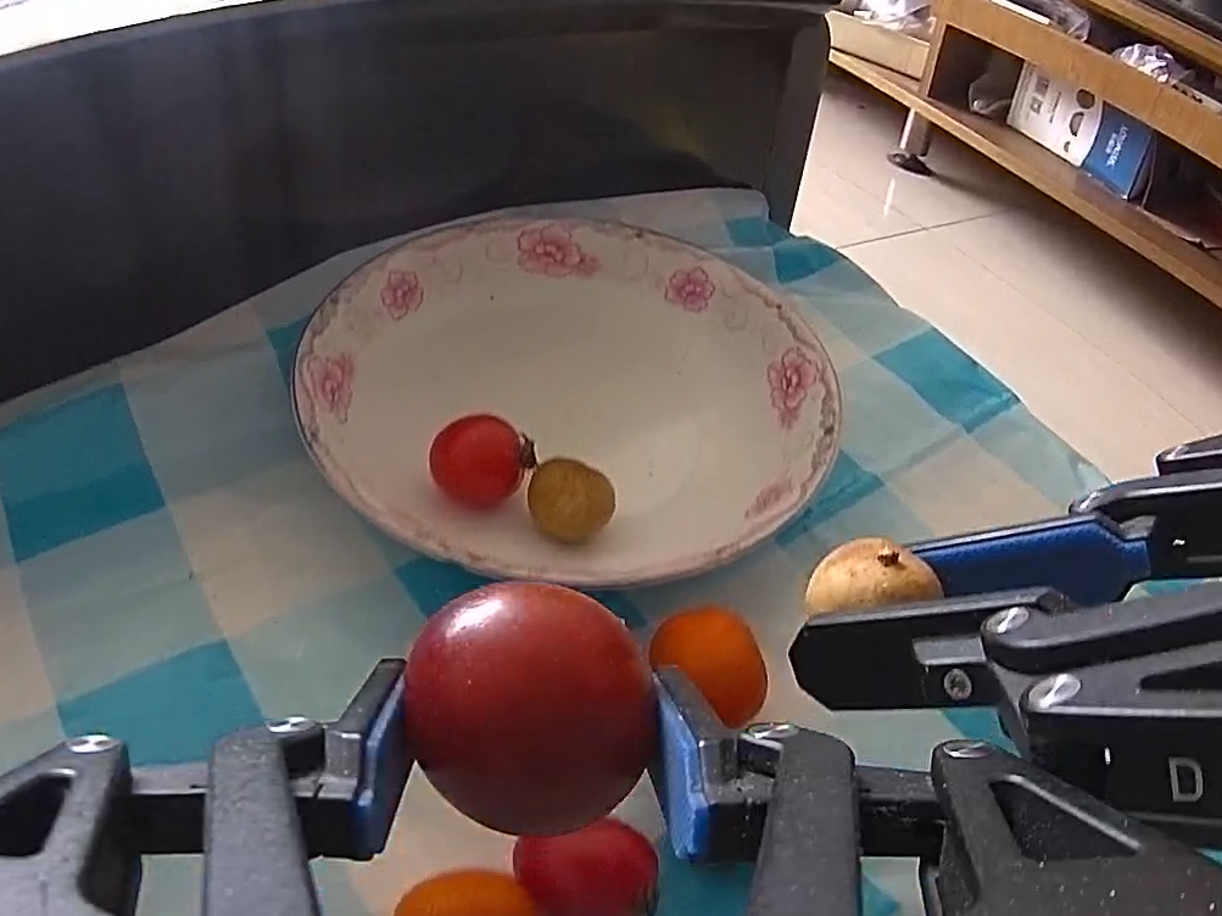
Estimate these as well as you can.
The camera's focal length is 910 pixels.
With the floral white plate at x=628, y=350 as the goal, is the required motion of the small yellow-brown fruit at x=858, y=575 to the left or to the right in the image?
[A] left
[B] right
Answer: [A] left
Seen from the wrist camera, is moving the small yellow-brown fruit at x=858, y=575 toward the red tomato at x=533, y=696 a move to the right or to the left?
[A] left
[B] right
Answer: [A] left
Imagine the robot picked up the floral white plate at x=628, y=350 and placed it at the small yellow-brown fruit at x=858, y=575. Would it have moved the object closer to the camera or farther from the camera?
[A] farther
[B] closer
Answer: [B] closer
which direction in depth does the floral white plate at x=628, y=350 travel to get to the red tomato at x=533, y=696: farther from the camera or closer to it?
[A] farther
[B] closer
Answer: [B] closer
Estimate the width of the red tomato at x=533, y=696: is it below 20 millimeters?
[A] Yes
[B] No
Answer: [B] No
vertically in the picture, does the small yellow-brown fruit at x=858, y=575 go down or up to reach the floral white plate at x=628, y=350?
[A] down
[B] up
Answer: [B] up
